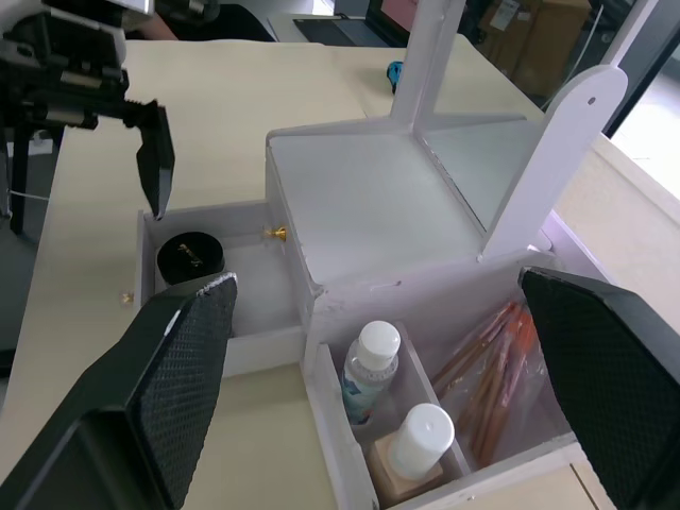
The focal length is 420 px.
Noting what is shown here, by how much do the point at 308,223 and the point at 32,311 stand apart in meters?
0.246

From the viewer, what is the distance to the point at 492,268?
0.932 ft

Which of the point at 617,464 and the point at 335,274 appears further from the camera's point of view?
the point at 335,274

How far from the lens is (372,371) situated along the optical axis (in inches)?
9.66

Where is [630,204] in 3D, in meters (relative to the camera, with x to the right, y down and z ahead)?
(0.387, -0.063, 0.552)

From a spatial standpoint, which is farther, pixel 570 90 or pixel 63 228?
pixel 63 228

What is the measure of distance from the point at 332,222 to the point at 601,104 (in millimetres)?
164

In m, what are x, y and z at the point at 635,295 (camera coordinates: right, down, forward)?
(0.053, 0.008, 0.074)

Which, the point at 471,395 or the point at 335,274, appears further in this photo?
the point at 471,395

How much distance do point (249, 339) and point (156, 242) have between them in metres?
0.139

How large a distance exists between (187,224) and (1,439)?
19.6 cm

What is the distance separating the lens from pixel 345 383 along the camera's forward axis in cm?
26.6

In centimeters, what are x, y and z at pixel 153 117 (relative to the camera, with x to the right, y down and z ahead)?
(-11.4, -8.2, 25.2)

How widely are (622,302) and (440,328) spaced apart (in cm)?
25.4

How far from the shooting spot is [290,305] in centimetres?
35.5

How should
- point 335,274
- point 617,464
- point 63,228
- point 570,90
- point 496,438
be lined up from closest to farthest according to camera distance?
point 617,464 → point 570,90 → point 335,274 → point 496,438 → point 63,228

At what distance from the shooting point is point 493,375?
0.995 ft

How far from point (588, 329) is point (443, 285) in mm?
206

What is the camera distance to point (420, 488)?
0.748 feet

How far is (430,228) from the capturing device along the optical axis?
28.9cm

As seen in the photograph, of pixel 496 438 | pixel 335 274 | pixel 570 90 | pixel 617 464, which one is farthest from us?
pixel 496 438

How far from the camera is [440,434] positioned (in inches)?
7.89

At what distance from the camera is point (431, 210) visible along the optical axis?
30.4cm
